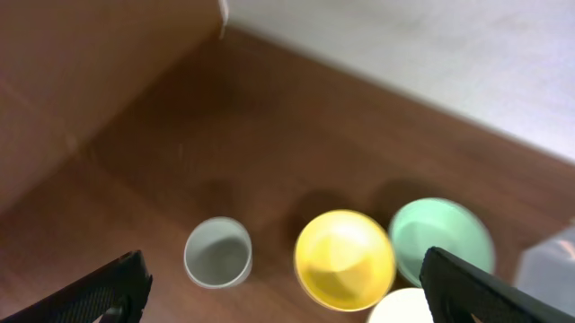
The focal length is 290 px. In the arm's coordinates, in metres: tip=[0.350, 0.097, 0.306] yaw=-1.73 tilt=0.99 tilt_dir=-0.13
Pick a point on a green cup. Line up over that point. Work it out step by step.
Green cup: pixel (434, 222)
Where the gripper would land: (294, 314)
Error right in the picture ≈ 0.200 m
Error up in the picture ≈ 0.117 m
Picture right, in the arm's axes = (cos(yaw), sin(yaw)) = (cos(-1.73), sin(-1.73)) = (-0.159, -0.987)
Picture up, in the arm's axes = (-sin(yaw), cos(yaw)) = (0.987, -0.159)
Move = error right × picture right + error up × picture up = 0.200 × (-0.159, -0.987) + 0.117 × (0.987, -0.159) = (0.084, -0.216) m
Goal = tip + move = (0.350, 0.097) + (0.084, -0.216) = (0.434, -0.119) m
Distance to move = √(0.084² + (-0.216)²) = 0.232 m
Lined up before the move (within 0.02 m)? 0.232 ≥ 0.02, so no
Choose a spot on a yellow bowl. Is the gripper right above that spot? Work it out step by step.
Yellow bowl: pixel (344, 259)
Where the gripper would land: (294, 314)
Error right in the picture ≈ 0.068 m
Error up in the picture ≈ 0.067 m
Picture right, in the arm's axes = (cos(yaw), sin(yaw)) = (cos(-1.73), sin(-1.73)) = (-0.159, -0.987)
Picture up, in the arm's axes = (-sin(yaw), cos(yaw)) = (0.987, -0.159)
Move = error right × picture right + error up × picture up = 0.068 × (-0.159, -0.987) + 0.067 × (0.987, -0.159) = (0.055, -0.078) m
Goal = tip + move = (0.350, 0.097) + (0.055, -0.078) = (0.405, 0.019) m
Distance to move = √(0.055² + (-0.078)²) = 0.095 m
Lined up (within 0.02 m)? 0.095 ≥ 0.02, so no
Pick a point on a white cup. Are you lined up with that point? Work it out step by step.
White cup: pixel (218, 245)
Where the gripper would land: (294, 314)
Error right in the picture ≈ -0.103 m
Error up in the picture ≈ 0.082 m
Picture right, in the arm's axes = (cos(yaw), sin(yaw)) = (cos(-1.73), sin(-1.73)) = (-0.159, -0.987)
Picture up, in the arm's axes = (-sin(yaw), cos(yaw)) = (0.987, -0.159)
Move = error right × picture right + error up × picture up = -0.103 × (-0.159, -0.987) + 0.082 × (0.987, -0.159) = (0.097, 0.089) m
Goal = tip + move = (0.350, 0.097) + (0.097, 0.089) = (0.447, 0.186) m
Distance to move = √(0.097² + 0.089²) = 0.132 m
Lined up (within 0.02 m)? 0.132 ≥ 0.02, so no
